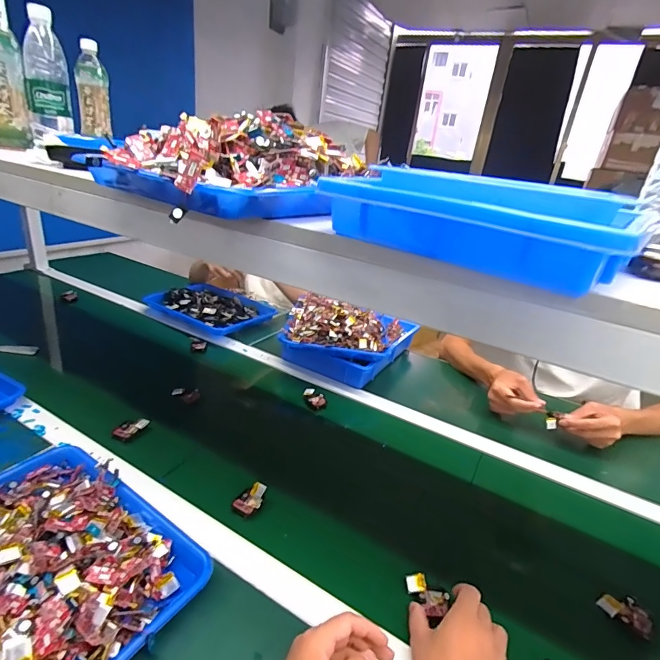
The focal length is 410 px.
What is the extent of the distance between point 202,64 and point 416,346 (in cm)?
196.1

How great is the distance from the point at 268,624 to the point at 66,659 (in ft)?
0.617

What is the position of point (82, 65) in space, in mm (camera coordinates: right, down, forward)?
(-484, -518, 792)

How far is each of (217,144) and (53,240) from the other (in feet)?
4.772

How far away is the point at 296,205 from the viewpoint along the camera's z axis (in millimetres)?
379

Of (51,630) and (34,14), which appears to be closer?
(51,630)

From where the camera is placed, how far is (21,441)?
2.114 feet

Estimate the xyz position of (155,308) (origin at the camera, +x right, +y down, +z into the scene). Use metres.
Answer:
(-0.477, -0.060, 1.105)

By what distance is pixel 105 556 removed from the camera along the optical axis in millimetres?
433

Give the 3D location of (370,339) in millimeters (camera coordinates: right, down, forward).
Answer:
(88, 21, 886)

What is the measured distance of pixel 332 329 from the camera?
0.902m

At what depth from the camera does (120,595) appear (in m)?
0.423

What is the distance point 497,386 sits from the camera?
825 mm

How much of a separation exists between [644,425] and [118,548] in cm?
95.6

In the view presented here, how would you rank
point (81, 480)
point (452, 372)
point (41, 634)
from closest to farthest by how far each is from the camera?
point (41, 634), point (81, 480), point (452, 372)

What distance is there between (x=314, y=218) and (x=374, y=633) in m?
0.404

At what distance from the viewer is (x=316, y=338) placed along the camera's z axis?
2.905 ft

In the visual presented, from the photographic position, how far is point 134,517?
51.4 cm

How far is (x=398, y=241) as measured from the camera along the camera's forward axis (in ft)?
1.048

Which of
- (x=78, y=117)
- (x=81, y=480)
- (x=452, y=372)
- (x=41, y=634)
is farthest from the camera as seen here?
(x=452, y=372)

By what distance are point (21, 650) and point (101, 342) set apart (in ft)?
4.078

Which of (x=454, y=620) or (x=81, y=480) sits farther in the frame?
(x=81, y=480)

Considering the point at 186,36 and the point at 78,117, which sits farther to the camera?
the point at 186,36
